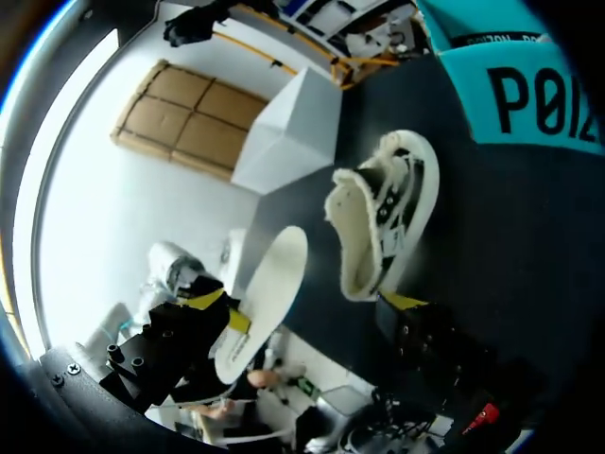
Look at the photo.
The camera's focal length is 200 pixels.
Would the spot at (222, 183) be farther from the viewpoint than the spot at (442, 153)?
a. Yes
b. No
a
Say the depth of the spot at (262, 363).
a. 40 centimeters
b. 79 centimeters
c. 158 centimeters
c
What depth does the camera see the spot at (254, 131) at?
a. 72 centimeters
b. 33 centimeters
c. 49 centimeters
a
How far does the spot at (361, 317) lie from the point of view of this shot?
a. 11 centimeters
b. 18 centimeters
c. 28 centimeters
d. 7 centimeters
c
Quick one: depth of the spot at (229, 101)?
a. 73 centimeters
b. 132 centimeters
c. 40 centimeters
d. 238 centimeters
b
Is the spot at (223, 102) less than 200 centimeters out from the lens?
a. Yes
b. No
a
